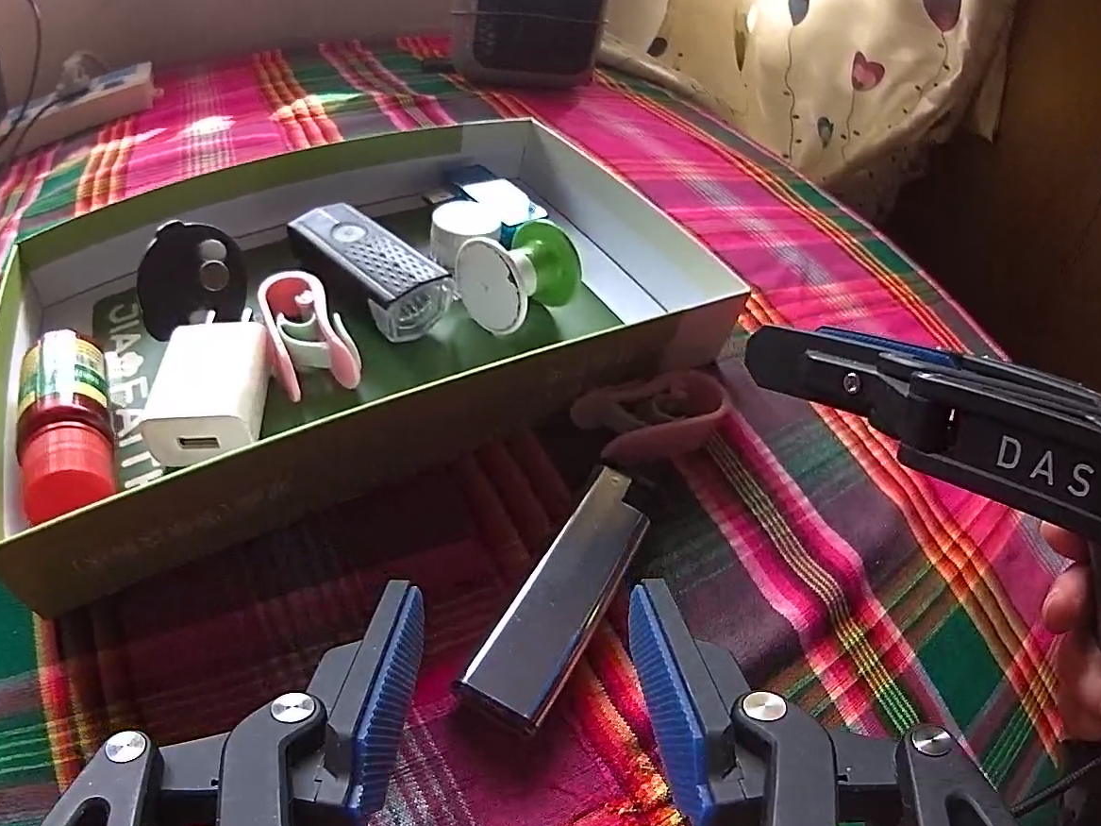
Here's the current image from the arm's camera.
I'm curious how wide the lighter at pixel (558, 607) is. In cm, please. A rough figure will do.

Close to 2cm.

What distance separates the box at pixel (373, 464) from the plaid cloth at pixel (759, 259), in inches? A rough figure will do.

Somewhere around 9in.

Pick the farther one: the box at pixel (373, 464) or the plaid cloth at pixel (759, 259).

The plaid cloth, by depth.

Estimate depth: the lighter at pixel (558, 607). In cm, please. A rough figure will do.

I'd estimate 13cm.

